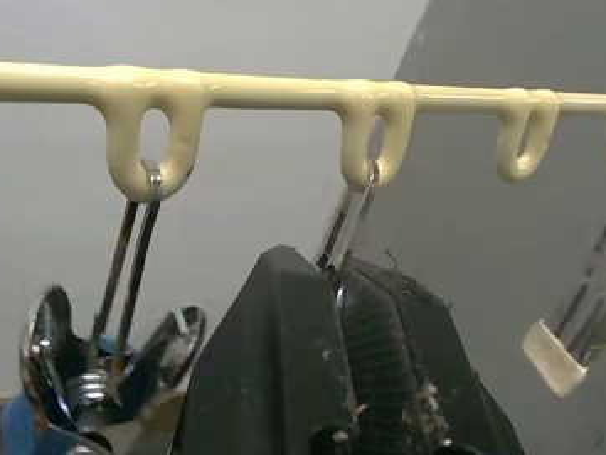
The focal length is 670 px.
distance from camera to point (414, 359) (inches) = 2.9
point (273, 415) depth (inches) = 2.6
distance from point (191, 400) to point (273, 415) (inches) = 0.5
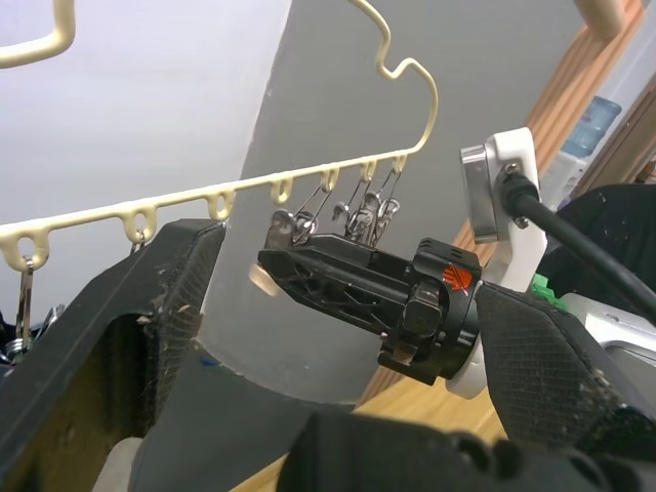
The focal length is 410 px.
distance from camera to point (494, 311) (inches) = 3.7
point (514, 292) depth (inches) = 3.6
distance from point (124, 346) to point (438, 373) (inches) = 5.5
